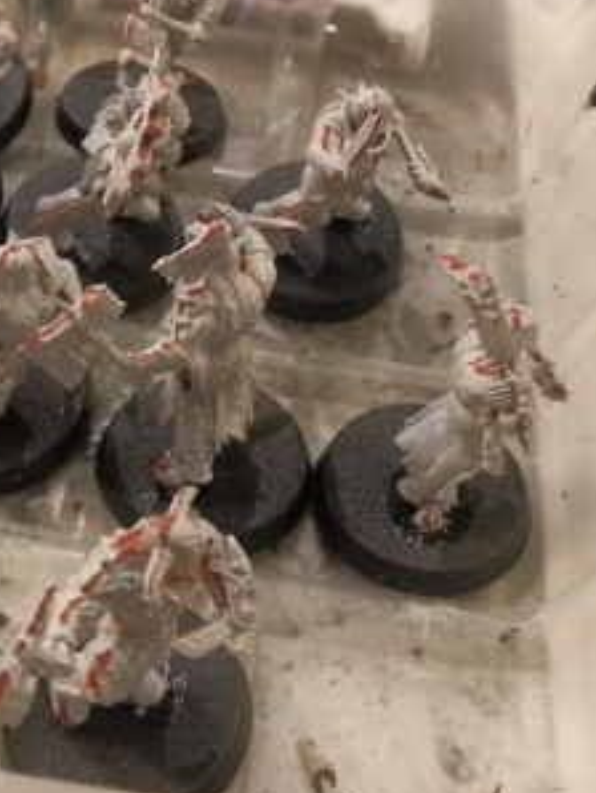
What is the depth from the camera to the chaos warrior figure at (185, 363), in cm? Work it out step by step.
Edges: (200, 212), (200, 486)
True size across the line of sight ≈ 3.5 cm
Apparent size = 486 − 212 = 274 px
Focal length ≈ 1150 px
Distance from the camera = focal length × true size / apparent size = 1150 × 3.5 / 274 = 14.7 cm
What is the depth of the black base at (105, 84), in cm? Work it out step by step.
Edges: (55, 99), (228, 126)
True size across the line of sight ≈ 3.3 cm
Apparent size = √((228 − 55)² + (126 − 99)²) = 175 px
Distance from the camera = focal length × true size / apparent size = 1150 × 3.3 / 175 = 21.7 cm
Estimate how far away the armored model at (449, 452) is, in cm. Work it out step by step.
Edges: (534, 314), (371, 580)
True size across the line of sight ≈ 4.0 cm
Apparent size = √((534 − 371)² + (580 − 314)²) = 312 px
Distance from the camera = focal length × true size / apparent size = 1150 × 4.0 / 312 = 14.7 cm
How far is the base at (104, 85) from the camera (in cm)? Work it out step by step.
Edges: (56, 98), (228, 124)
True size across the line of sight ≈ 3.2 cm
Apparent size = √((228 − 56)² + (124 − 98)²) = 174 px
Distance from the camera = focal length × true size / apparent size = 1150 × 3.2 / 174 = 21.1 cm
